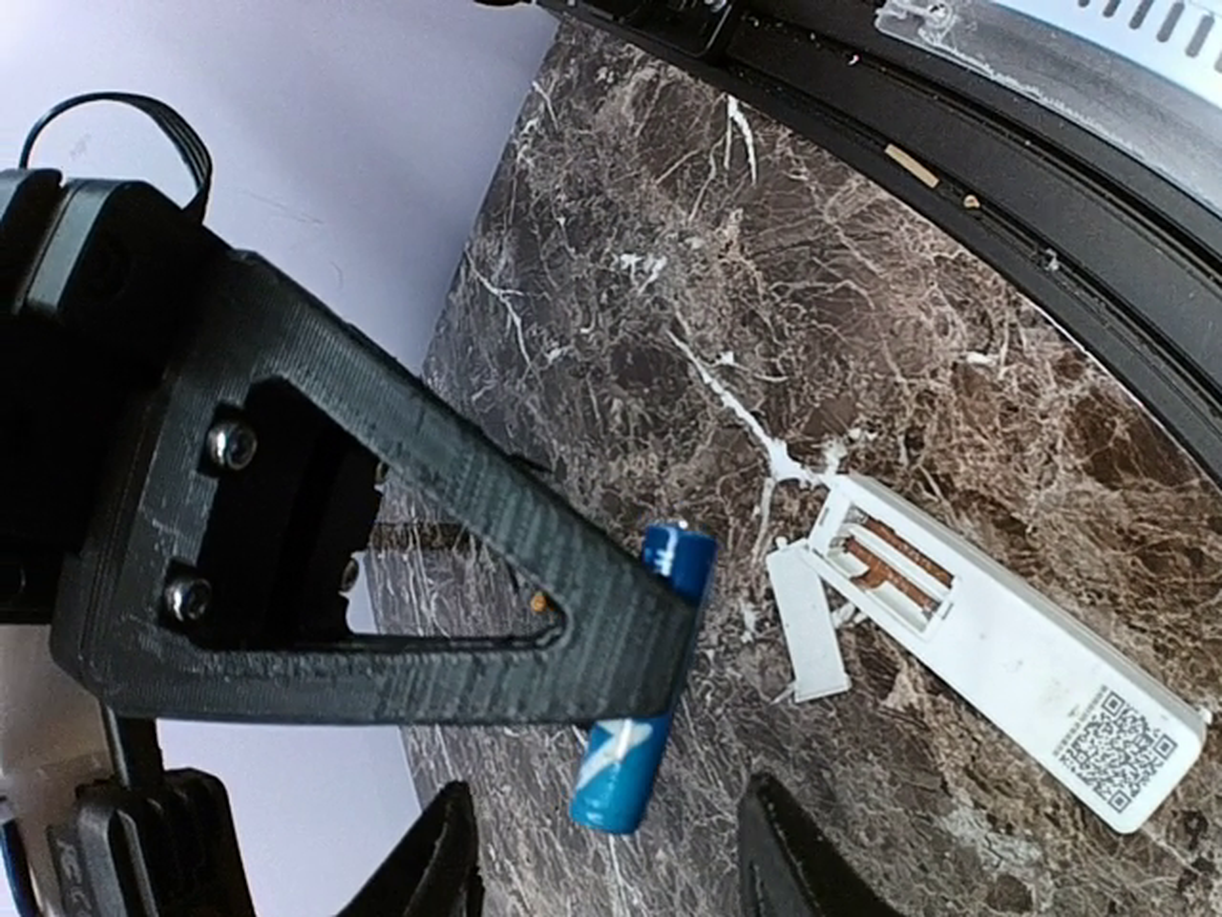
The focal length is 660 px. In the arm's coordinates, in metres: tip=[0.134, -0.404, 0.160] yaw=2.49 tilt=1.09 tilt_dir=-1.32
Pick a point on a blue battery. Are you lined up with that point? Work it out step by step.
Blue battery: at (621, 763)
Where the gripper would land, going straight down: (976, 679)
Offset right in the image ≈ 0.016 m (as if seen from straight overhead; perspective puts the point's pixel left of the landing spot)
Offset up in the image ≈ 0.014 m (as if seen from straight overhead; perspective puts the point's pixel below the landing spot)
Image right, in the arm's axes = (cos(yaw), sin(yaw)) = (cos(2.49), sin(2.49)) = (-0.795, 0.606)
Image up, in the arm's axes = (-sin(yaw), cos(yaw)) = (-0.606, -0.795)
Move = offset right × image right + offset up × image up = 0.016 × (-0.795, 0.606) + 0.014 × (-0.606, -0.795) = (-0.021, -0.001) m
New position = tip + move = (0.134, -0.404) + (-0.021, -0.001) = (0.113, -0.405) m
Length of the move = √((-0.021)² + (-0.001)²) = 0.021 m
Lined up (within 0.02 m)? 0.021 ≥ 0.02, so no
